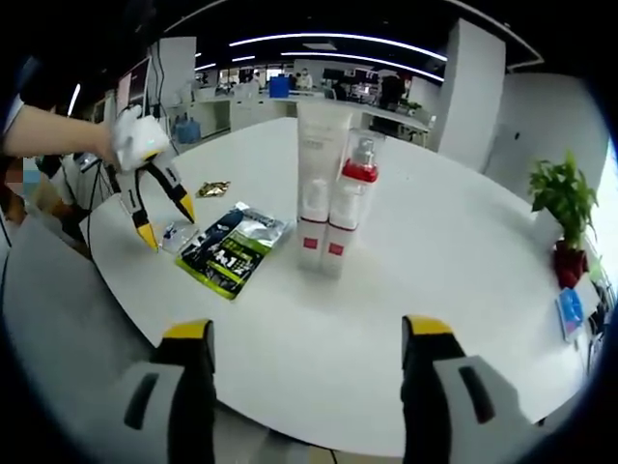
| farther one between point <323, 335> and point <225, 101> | point <225, 101> |
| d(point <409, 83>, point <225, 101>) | 4.25m |
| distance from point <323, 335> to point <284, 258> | 0.11m |
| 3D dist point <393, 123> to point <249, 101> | 2.15m |
